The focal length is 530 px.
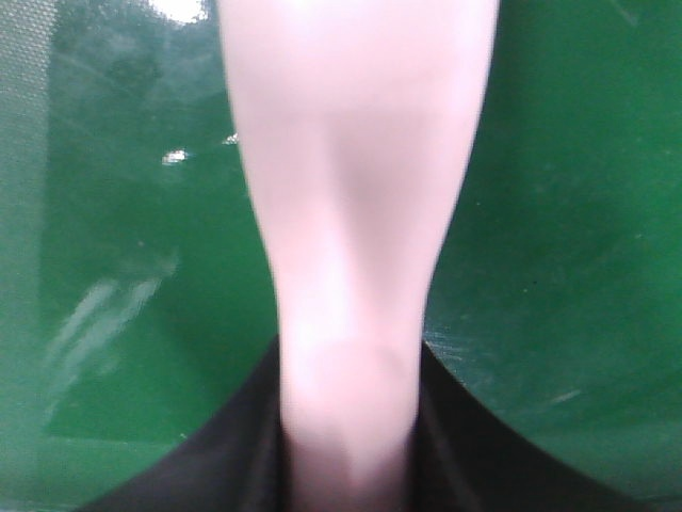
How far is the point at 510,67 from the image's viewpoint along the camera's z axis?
14.3cm

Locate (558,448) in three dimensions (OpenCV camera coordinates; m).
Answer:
(0.080, 0.078, 0.198)

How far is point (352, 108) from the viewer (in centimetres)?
8.6

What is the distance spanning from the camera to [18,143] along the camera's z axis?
0.147 metres

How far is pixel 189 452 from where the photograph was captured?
7.5 cm

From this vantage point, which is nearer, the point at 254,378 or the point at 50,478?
the point at 254,378

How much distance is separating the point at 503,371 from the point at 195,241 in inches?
4.49

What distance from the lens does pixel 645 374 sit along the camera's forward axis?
0.609ft

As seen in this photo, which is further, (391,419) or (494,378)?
(494,378)

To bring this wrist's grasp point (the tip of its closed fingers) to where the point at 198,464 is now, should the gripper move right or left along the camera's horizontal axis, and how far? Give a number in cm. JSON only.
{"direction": "left", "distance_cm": 2.0}

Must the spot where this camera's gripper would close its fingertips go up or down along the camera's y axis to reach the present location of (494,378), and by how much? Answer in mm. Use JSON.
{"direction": "down", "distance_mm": 20}

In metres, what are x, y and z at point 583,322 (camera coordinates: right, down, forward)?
(0.077, 0.027, 0.171)

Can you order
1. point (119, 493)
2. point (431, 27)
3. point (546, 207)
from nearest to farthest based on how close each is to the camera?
point (119, 493) < point (431, 27) < point (546, 207)

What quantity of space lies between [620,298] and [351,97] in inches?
4.96

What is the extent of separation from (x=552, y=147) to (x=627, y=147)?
0.065 feet

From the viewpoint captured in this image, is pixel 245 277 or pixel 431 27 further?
pixel 245 277

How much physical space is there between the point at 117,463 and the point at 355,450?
13.7 cm

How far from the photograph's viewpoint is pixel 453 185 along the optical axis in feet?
0.342

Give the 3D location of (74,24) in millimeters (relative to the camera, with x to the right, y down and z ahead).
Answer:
(-69, -55, 136)

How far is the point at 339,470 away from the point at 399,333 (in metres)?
0.027

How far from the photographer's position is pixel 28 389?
0.585 ft

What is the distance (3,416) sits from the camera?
18.2 cm

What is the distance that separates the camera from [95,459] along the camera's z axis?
191 mm

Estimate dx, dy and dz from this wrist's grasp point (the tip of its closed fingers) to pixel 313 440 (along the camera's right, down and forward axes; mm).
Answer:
(-5, 6, -25)

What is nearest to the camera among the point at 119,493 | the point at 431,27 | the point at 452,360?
the point at 119,493

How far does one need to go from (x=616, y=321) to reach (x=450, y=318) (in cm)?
5.2

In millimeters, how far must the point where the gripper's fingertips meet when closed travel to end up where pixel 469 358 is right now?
74
